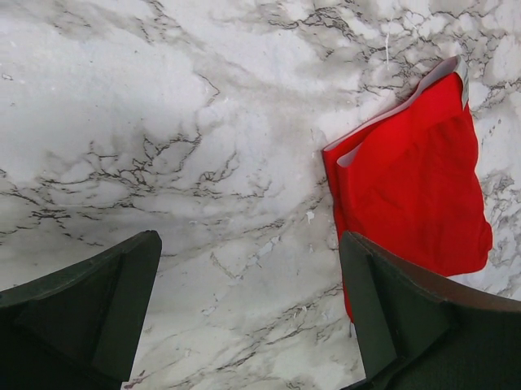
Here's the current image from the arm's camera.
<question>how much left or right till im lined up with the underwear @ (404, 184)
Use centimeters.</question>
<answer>12.4 cm right</answer>
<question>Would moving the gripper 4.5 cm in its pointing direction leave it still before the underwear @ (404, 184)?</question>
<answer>yes</answer>
